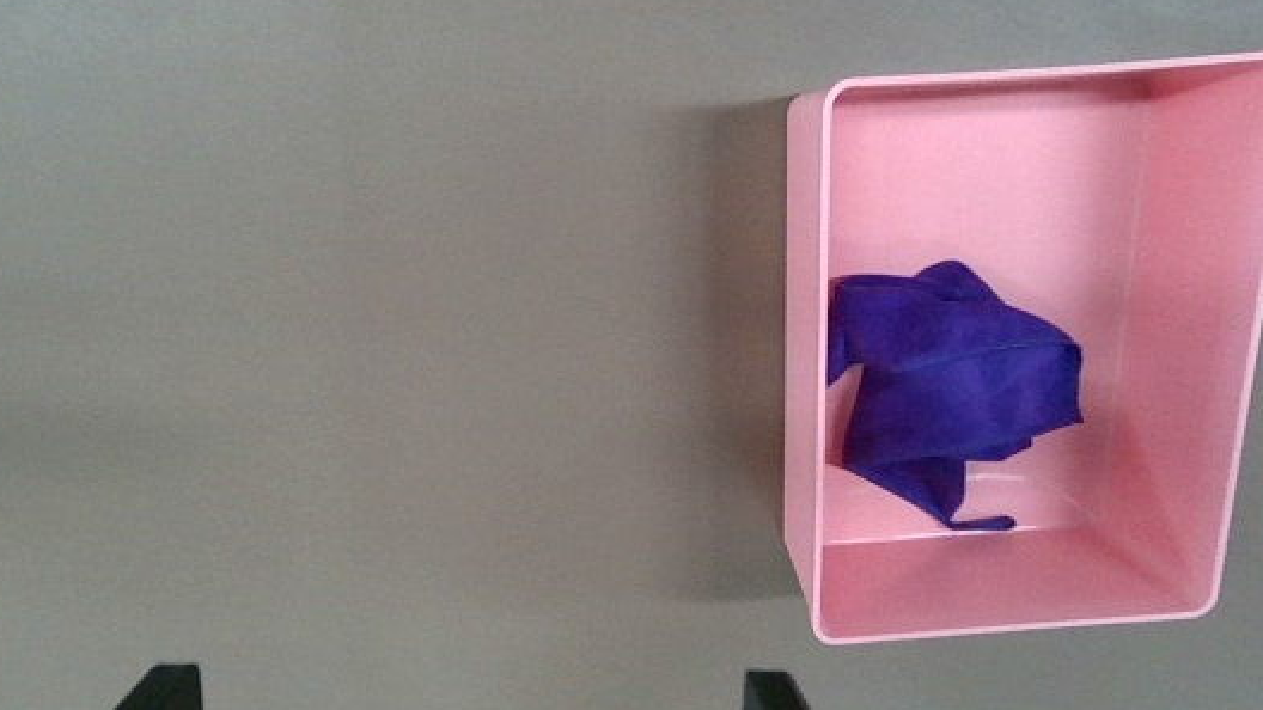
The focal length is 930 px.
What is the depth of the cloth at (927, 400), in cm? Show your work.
True size ≈ 13.8 cm
Opposite edges: (877, 481), (994, 295)
Size in the image = sqrt((994 - 877)^2 + (481 - 295)^2) = 220 px
Depth = focal length * true size / size in the image = 930 * 13.8 / 220 = 58.3 cm
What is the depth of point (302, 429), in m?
0.607
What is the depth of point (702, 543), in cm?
63.8
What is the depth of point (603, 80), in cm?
55.0
